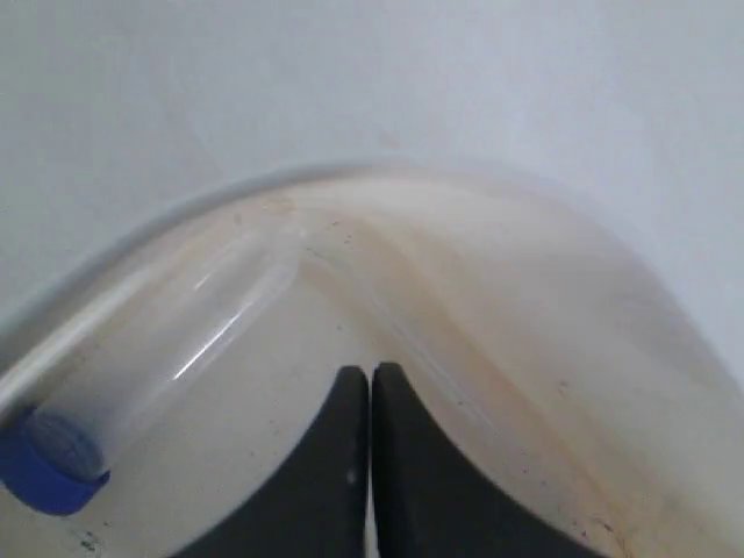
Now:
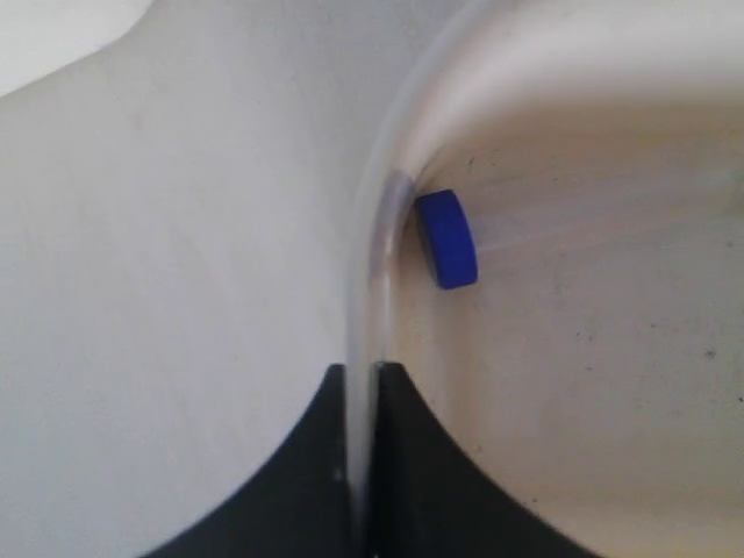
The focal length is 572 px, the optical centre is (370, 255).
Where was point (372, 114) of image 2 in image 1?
out of view
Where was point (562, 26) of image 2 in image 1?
out of view
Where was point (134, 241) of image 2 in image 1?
out of view
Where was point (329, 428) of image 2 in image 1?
on the gripper
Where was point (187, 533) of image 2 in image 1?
on the gripper
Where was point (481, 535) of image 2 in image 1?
on the gripper
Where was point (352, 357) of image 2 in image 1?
out of view
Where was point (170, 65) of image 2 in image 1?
out of view
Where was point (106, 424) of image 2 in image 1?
out of view
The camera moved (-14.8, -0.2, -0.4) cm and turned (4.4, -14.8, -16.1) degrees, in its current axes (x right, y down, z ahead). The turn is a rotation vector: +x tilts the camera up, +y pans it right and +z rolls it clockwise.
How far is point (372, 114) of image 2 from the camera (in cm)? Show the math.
In image 1: out of view, so can't triangulate
Estimated depth: about 21.9 cm
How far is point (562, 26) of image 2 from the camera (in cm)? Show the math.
In image 1: out of view, so can't triangulate
Estimated depth: about 20.4 cm
